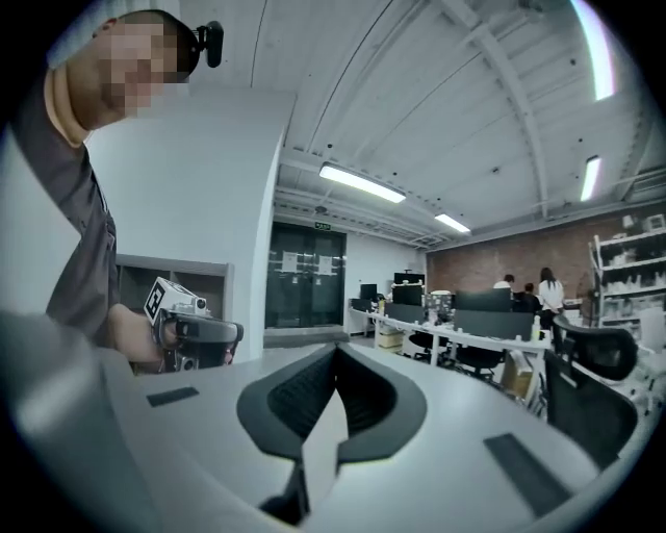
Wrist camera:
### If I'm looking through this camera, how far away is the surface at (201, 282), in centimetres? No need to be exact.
It's roughly 64 cm from the lens.

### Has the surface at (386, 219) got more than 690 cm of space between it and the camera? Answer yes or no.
No

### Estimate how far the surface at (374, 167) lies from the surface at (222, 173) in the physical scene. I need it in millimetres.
The distance is about 1937 mm.

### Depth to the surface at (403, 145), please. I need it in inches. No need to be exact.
Around 60 in.

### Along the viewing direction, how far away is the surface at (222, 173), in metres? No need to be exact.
Roughly 0.73 m.

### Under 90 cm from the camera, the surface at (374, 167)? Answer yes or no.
No

